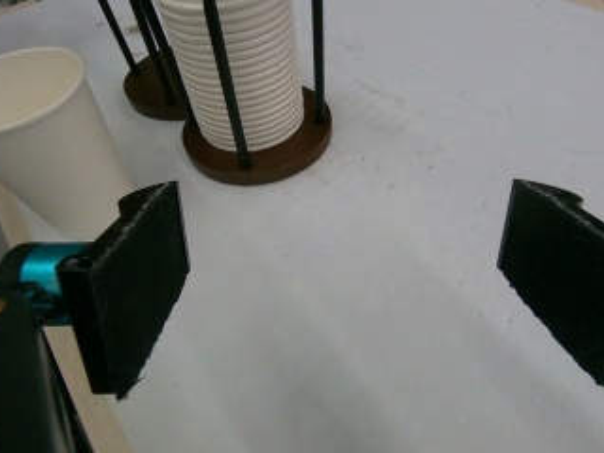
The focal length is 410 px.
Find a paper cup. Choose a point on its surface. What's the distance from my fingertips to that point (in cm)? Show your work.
Where the fingertips would meet: pixel (343, 249), depth ≈ 11.2 cm
Paper cup: pixel (12, 108), depth ≈ 22.7 cm
Ahead = object depth - fingertip depth = 22.7 - 11.2 = 11.5 cm
Right of the fingertips ≈ -17.5 cm
Down from the fingertips ≈ -7.2 cm
Total distance = √(ahead² + right² + down²) = √(11.5² + (-17.5)² + (-7.2)²) = 22.1 cm
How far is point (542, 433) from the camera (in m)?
0.164
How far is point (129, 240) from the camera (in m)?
0.078
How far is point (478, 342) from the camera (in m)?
0.190
